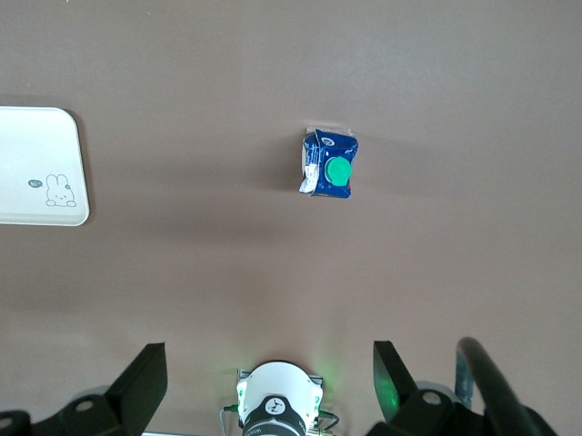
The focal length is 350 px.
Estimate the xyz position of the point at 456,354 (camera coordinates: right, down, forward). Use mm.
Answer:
(340, 283, 729)

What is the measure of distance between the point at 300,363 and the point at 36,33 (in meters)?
0.791

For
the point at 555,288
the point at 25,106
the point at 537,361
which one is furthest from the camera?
the point at 537,361

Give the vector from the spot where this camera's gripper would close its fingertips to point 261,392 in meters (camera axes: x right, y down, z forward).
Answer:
(-0.052, 0.285, 0.531)

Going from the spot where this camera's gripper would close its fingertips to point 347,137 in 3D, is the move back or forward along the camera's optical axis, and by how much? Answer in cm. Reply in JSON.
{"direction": "forward", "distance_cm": 28.7}

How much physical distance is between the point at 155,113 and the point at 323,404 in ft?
2.305

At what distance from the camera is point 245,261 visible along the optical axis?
69.4 centimetres

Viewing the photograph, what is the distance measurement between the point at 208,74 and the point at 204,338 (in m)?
0.530

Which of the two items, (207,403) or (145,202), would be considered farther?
(207,403)

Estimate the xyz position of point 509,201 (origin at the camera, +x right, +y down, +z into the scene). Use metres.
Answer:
(0.391, -0.033, 0.630)

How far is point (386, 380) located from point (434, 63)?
1.895ft

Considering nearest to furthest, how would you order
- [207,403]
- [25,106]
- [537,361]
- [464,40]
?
[464,40] < [25,106] < [537,361] < [207,403]

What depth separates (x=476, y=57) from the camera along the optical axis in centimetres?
56.4

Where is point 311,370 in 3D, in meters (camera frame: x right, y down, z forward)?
(0.040, 0.328, 0.763)

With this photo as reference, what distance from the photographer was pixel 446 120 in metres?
0.595

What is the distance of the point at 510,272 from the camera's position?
0.670m

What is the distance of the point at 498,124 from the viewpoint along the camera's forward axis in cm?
59.2

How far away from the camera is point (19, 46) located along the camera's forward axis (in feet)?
1.965

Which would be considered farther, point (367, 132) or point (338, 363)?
point (338, 363)

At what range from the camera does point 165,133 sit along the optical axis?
62.9 centimetres

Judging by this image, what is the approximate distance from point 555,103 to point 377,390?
64.5 cm

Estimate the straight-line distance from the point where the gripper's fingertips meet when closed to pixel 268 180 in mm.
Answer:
499

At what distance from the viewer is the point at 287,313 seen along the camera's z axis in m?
0.725

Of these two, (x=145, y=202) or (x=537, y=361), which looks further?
(x=537, y=361)

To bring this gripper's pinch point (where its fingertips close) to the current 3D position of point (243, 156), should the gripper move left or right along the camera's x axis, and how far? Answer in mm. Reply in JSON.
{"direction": "left", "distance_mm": 79}

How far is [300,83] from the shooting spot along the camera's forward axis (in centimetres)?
59.1

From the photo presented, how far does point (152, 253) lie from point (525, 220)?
2.335ft
